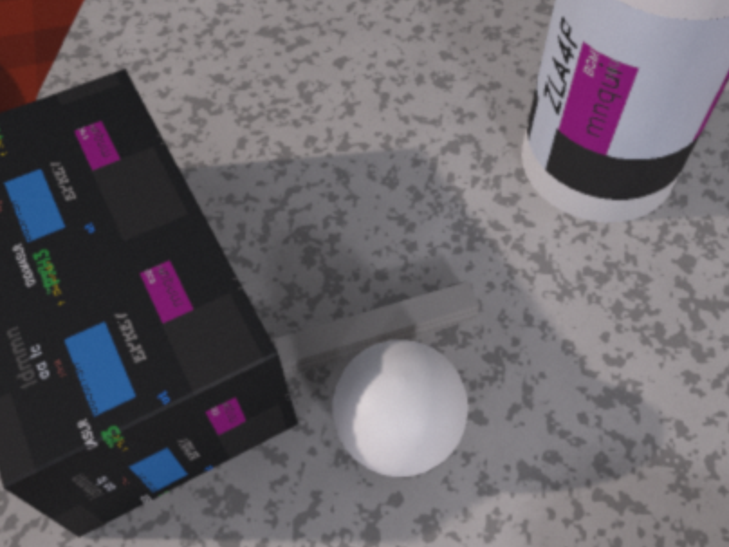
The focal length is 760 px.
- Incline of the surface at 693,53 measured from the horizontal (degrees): 90
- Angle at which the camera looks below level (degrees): 58
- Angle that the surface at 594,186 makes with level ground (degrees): 90
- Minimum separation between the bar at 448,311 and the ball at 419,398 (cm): 1.2
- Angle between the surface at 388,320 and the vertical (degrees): 89
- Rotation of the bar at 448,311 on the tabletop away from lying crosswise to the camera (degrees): 18
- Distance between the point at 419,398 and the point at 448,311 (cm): 5.7
